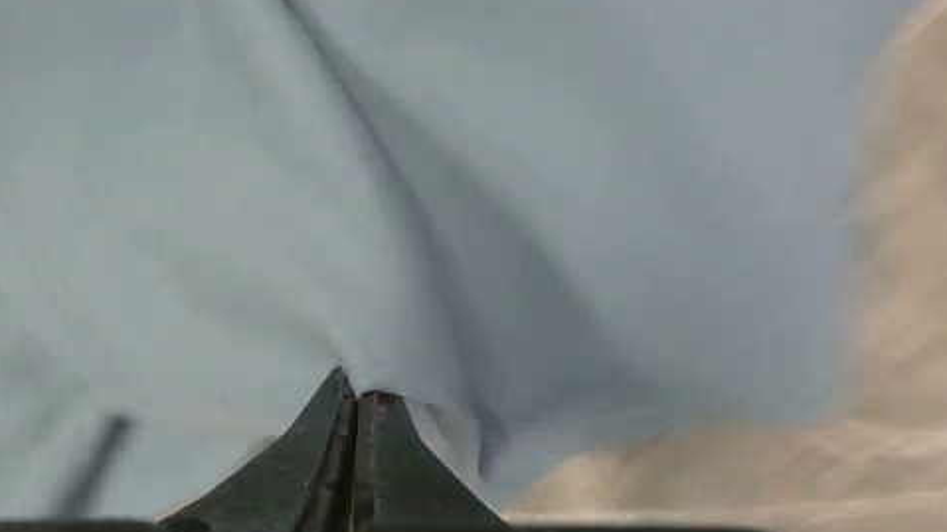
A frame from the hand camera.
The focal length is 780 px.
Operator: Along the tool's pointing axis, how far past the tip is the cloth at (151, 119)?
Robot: 12.2 centimetres
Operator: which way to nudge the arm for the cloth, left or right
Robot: Left
